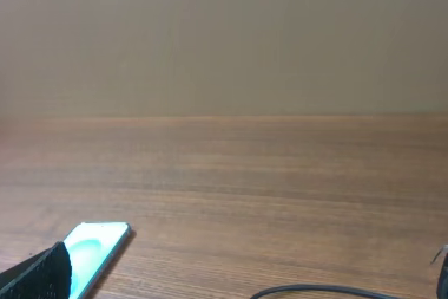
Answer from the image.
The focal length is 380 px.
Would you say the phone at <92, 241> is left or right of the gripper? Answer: left
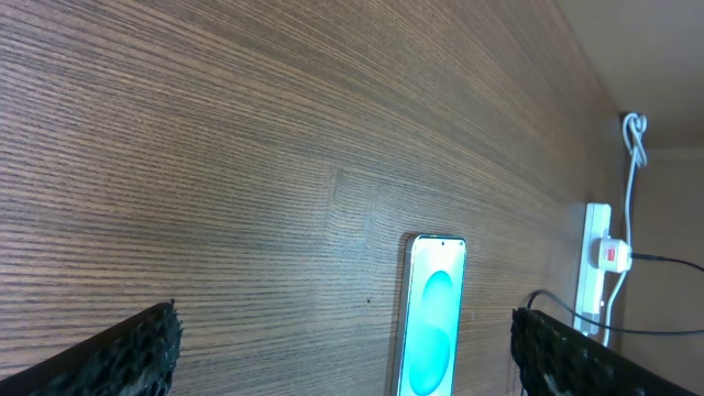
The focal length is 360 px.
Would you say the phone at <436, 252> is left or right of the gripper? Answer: right
